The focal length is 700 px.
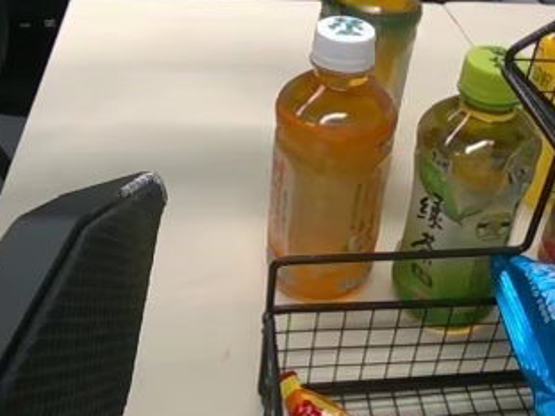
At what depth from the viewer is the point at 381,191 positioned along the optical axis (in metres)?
0.360

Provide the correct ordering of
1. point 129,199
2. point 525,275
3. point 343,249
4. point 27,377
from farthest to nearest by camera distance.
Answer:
point 343,249 → point 525,275 → point 129,199 → point 27,377

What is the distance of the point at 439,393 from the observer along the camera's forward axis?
34.6 cm

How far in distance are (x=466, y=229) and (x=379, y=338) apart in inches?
3.12

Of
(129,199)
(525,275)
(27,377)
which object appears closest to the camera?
(27,377)

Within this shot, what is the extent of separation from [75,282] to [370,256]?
9.36 inches

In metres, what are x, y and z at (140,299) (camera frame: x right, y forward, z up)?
(-0.018, 0.095, -0.012)

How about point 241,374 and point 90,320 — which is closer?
point 90,320

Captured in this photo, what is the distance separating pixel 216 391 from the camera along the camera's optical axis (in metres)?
0.348

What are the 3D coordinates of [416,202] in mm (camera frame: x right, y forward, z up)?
(70, 347, 3)

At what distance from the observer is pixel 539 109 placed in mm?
218

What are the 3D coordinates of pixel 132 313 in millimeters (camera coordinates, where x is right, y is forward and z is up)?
(-18, 92, -13)

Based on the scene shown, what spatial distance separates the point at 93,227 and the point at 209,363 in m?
0.292

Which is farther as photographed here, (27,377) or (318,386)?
(318,386)

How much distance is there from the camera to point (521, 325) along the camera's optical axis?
11.44 inches

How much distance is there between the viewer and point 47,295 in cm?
6.9

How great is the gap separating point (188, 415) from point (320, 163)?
131 mm

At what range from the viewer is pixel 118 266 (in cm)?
8.6

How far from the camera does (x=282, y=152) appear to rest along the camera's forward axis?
341mm

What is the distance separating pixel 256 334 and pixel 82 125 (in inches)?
8.93

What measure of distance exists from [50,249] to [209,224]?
0.364m

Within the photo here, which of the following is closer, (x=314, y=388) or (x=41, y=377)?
(x=41, y=377)

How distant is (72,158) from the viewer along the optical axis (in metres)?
0.484
